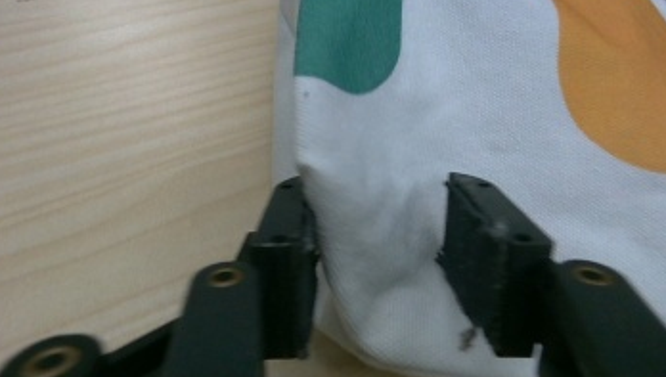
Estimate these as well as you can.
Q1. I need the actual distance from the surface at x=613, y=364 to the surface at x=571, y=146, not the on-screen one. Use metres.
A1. 0.141

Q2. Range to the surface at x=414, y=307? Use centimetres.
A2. 9.9

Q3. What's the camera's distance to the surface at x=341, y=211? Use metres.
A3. 0.091

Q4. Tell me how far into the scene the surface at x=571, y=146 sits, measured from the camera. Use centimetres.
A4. 16.9

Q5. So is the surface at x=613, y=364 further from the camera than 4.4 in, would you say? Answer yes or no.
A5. no

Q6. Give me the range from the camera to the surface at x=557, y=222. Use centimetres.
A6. 14.8

